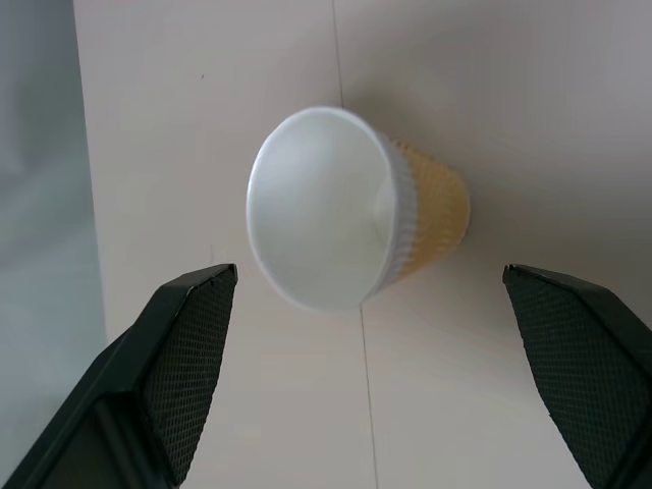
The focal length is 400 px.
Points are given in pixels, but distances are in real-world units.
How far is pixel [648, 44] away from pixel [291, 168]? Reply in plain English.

The vector from pixel [648, 44] to pixel [291, 168] has a length of 14.7 cm.

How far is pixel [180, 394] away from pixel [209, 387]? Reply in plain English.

The vector from pixel [180, 394] to pixel [209, 387] has a length of 1.5 cm.

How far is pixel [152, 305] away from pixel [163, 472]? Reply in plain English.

The vector from pixel [152, 305] to pixel [163, 472] has a length of 2.8 cm.

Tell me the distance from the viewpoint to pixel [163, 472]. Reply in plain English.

The distance from the camera to pixel [163, 472] is 6.6 cm.

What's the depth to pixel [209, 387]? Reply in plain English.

Seen from the camera, pixel [209, 387] lies at a depth of 8.3 cm.

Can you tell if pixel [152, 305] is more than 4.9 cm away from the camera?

yes

